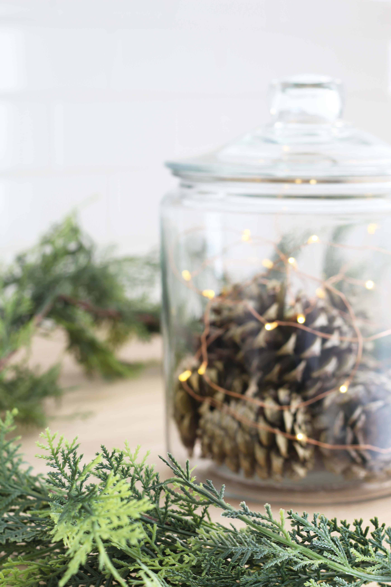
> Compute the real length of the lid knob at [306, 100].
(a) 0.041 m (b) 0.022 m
(a)
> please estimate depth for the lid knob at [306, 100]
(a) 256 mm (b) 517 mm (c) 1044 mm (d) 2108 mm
(b)
